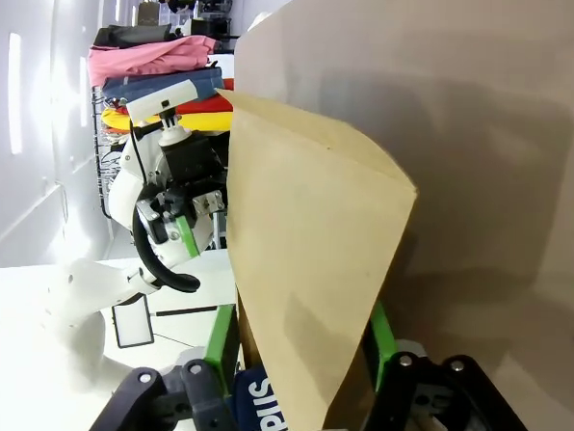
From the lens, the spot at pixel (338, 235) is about 134 mm away.
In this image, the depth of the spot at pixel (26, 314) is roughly 1413 mm.
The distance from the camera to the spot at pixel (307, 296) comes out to 158 mm.
